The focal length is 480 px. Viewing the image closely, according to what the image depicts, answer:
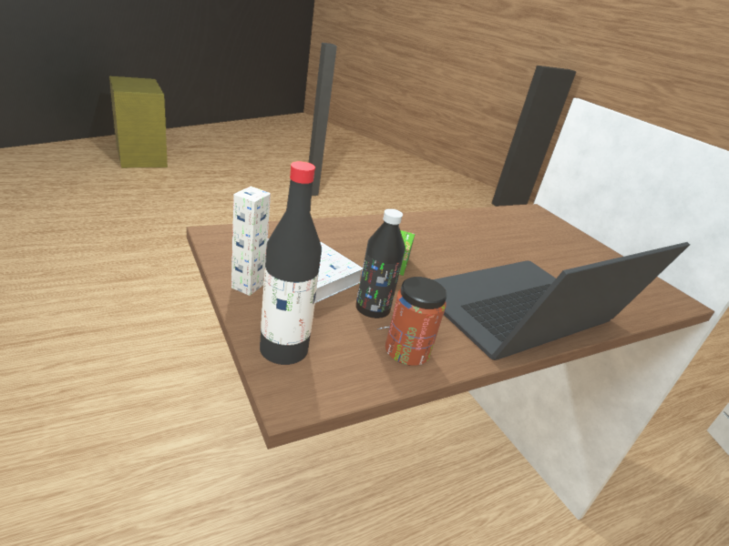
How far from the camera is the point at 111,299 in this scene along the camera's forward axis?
204.9 cm

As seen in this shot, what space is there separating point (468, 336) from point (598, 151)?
78.5 cm

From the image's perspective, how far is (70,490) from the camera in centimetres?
133.4

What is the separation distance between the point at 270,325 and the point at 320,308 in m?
0.179

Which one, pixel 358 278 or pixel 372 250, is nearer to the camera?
pixel 372 250

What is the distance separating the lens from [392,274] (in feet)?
2.696

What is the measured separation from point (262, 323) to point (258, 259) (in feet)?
0.552

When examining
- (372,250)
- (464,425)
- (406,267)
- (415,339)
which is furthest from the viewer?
(464,425)

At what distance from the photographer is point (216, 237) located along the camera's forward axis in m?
1.013

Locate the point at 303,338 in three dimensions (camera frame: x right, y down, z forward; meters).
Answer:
(-0.090, 0.099, 0.718)

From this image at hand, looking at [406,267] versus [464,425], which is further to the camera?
[464,425]

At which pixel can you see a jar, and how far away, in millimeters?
[415, 320], 721 millimeters

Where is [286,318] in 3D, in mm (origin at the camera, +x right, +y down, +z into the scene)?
(-110, 64, 681)

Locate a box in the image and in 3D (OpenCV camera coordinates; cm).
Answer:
(250, 239), at (-19.1, -5.5, 80.3)

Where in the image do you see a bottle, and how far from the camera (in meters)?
[381, 267], 0.810 meters

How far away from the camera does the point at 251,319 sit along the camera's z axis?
0.804 m

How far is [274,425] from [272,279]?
192 mm

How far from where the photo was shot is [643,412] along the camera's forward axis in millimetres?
1287

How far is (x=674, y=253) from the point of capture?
0.839 metres

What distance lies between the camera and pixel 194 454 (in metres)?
1.493
